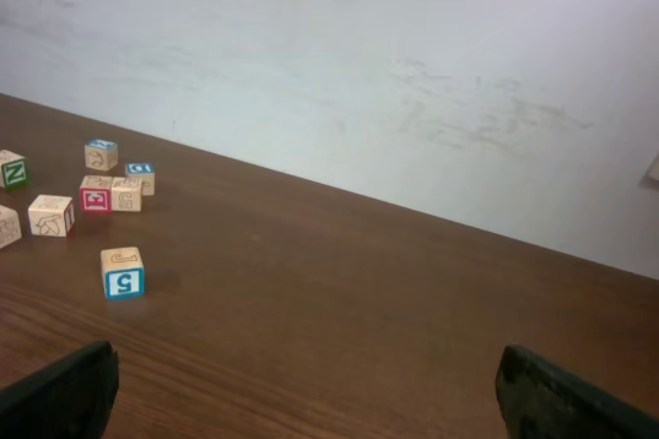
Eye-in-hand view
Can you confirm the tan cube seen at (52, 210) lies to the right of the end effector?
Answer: no
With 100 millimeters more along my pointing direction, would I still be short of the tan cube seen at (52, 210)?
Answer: yes
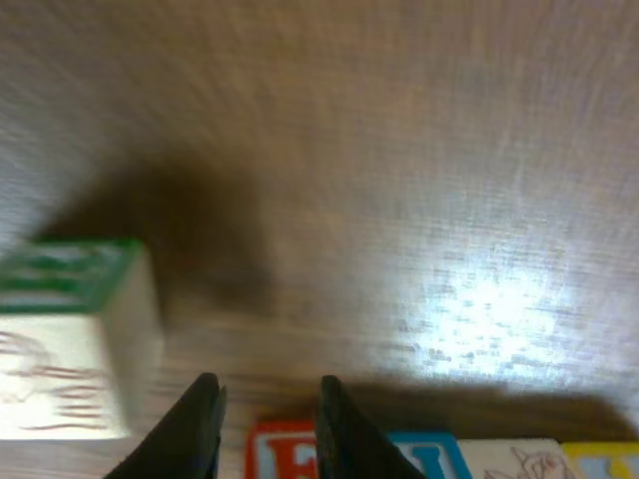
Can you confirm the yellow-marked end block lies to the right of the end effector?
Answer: yes
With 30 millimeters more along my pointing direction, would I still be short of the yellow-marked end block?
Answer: no
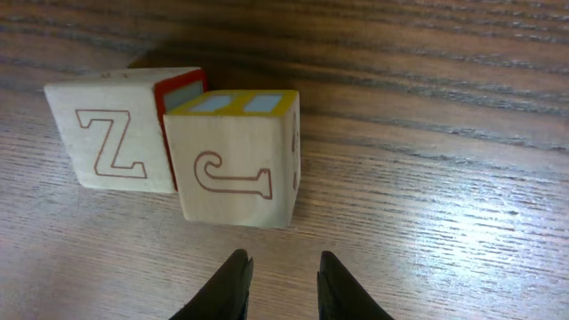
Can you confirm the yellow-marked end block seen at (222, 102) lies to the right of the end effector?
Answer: no
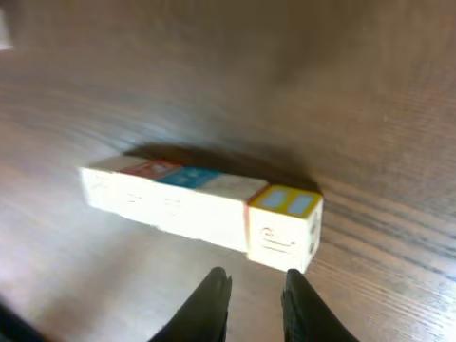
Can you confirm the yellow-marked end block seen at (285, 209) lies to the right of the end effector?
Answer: yes
